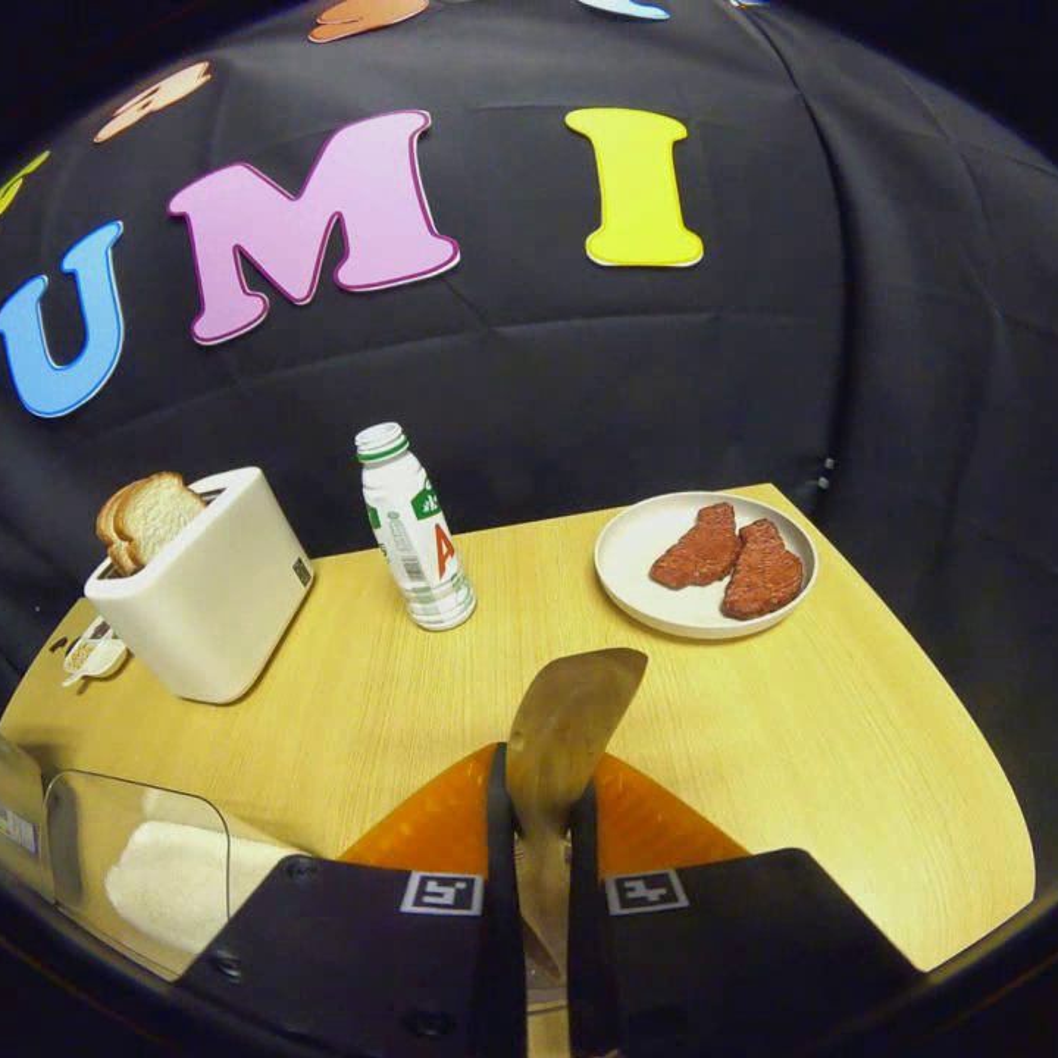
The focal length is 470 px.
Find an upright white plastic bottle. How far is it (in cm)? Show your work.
Pixel: (413, 529)
Opposite edges: (376, 541), (444, 515)
Size in the image = sqrt((444 - 376)^2 + (541 - 515)^2) = 73 px
Real size: about 5.9 cm
Depth = focal length * real size / size in the image = 470 * 5.9 / 73 = 38.0 cm
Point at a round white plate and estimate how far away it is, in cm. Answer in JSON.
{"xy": [639, 557], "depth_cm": 44.1}
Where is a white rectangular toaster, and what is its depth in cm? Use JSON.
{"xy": [203, 588], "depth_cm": 33.0}
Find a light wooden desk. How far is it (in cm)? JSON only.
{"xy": [858, 735], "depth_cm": 23.5}
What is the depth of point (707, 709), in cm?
28.9
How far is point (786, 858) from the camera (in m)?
0.06
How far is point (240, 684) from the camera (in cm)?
35.6
